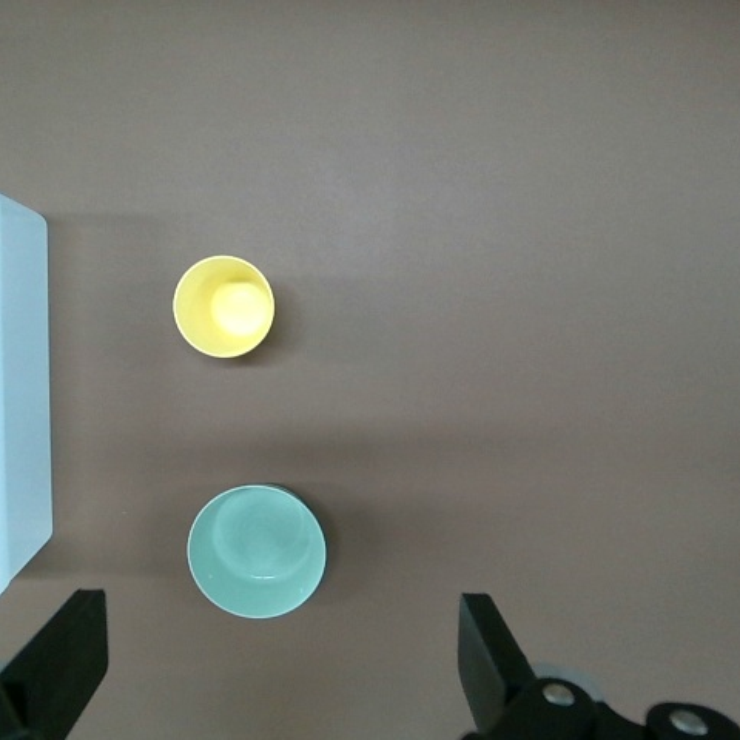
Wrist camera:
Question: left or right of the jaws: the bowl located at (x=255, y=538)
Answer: left

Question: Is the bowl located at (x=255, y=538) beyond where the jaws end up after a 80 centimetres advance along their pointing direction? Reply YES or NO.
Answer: NO

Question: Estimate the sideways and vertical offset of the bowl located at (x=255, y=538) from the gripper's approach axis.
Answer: left: 5.5 centimetres and down: 12.4 centimetres

